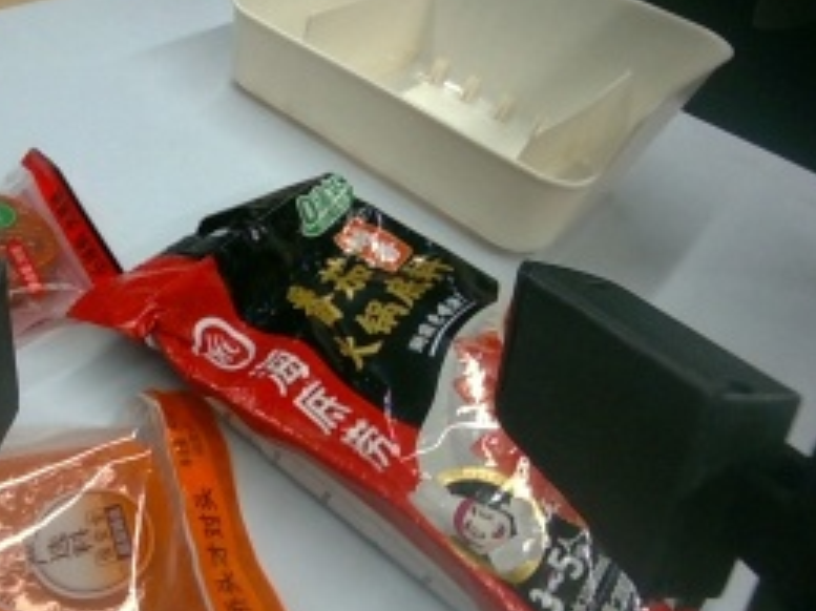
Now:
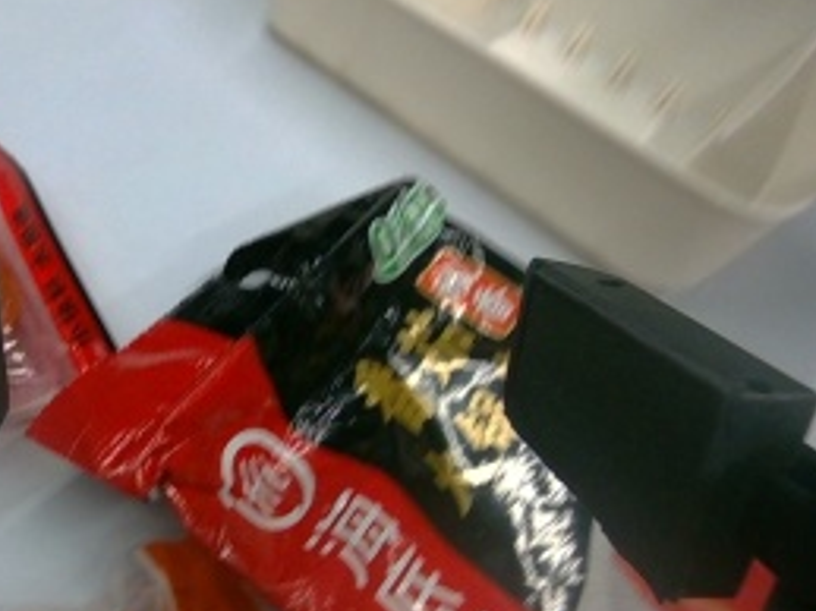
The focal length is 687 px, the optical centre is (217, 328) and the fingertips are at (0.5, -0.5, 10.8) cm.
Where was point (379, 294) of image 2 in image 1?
[307, 244]
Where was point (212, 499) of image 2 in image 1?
[187, 349]
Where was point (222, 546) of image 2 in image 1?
[193, 372]
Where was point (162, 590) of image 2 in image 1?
[155, 410]
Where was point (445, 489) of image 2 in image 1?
[347, 356]
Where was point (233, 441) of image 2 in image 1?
[201, 321]
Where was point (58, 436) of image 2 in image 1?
[86, 313]
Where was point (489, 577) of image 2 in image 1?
[371, 402]
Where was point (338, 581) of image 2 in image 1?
[268, 390]
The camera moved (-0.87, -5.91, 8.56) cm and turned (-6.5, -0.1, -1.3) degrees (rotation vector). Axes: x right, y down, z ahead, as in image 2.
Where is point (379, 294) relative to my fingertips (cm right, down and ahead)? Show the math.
Match in image 1: (307, 244)
Lens distortion: small
Corrected for the turn = (307, 244) rotated by (6.5, 0.1, 1.3) degrees = (313, 166)
Disparity in y = 166 − 294 = -128 px
Pixels from centre = 166 − 328 = -162 px
Depth = (focal length × move down − pixels from centre × move ahead) / disparity = (687 × (-5.91) − (-162) × 8.56) / (-128) = (-4060.17 − (-1386.72)) / (-128) = -2673.45 / (-128) = 20.9 cm
Right of the camera = (x − centre x) × depth / focal length = (379 − 217) × 20.9 / 687 = 4.9 cm
Down from the camera = (y − centre y) × depth / focal length = (294 − 328) × 20.9 / 687 = -1.0 cm
Offset = (right, down, depth) − fingertips = (4.9, -1.0, 20.9) − (0.5, -0.5, 10.8) = (4.4, -0.5, 10.1) cm
Would the fingertips close on that exact spot? no
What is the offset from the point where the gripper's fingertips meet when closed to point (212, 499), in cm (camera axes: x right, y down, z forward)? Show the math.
Match in image 1: (187, 349)
Lens distortion: small
Corrected for the turn = (187, 349) rotated by (6.5, 0.1, 1.3) degrees = (189, 270)
Disparity in y = 270 − 499 = -229 px
Pixels from centre = 270 − 328 = -58 px
Depth = (focal length × move down − pixels from centre × move ahead) / disparity = (687 × (-5.91) − (-58) × 8.56) / (-229) = (-4060.17 − (-496.48)) / (-229) = -3563.69 / (-229) = 15.6 cm
Right of the camera = (x − centre x) × depth / focal length = (212 − 217) × 15.6 / 687 = -0.1 cm
Down from the camera = (y − centre y) × depth / focal length = (499 − 328) × 15.6 / 687 = 3.9 cm
Offset = (right, down, depth) − fingertips = (-0.1, 3.9, 15.6) − (0.5, -0.5, 10.8) = (-0.6, 4.4, 4.8) cm
Would the fingertips close on that exact spot? no
